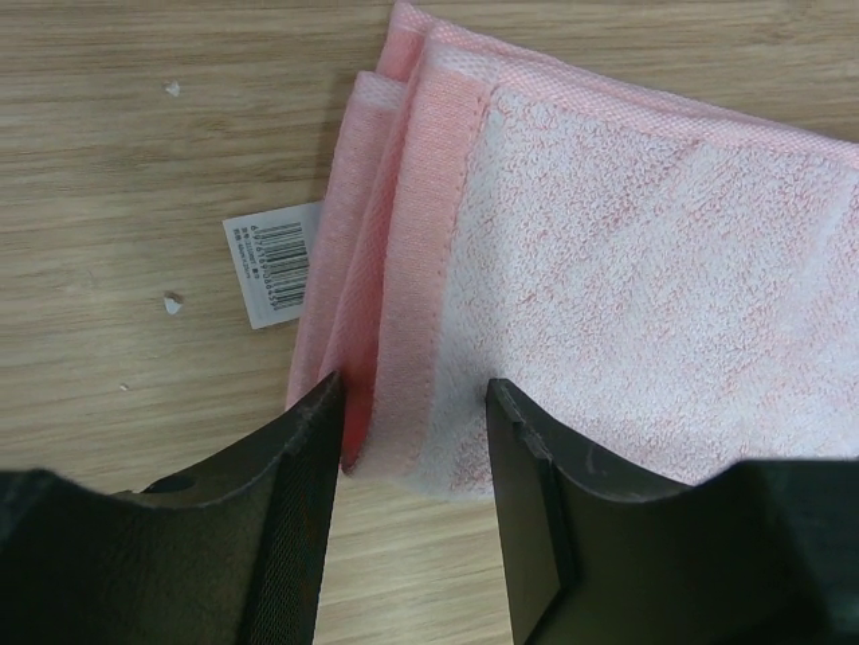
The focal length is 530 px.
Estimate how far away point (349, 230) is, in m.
0.134
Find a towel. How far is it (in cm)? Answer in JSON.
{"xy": [624, 249], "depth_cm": 14.6}
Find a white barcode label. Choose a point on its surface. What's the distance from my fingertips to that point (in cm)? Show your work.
Where the fingertips would meet: at (418, 390), depth ~ 14.9 cm
White barcode label: at (270, 242), depth ~ 14.1 cm
Forward = object depth - fingertip depth = 14.1 - 14.9 = -0.8 cm
Right of the fingertips ~ -4.0 cm
Down from the fingertips ~ -4.0 cm
Distance = sqrt(forward**2 + right**2 + down**2) = sqrt((-0.8)**2 + (-4.0)**2 + (-4.0)**2) = 5.7 cm
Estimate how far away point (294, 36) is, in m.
0.128
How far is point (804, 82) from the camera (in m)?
0.162
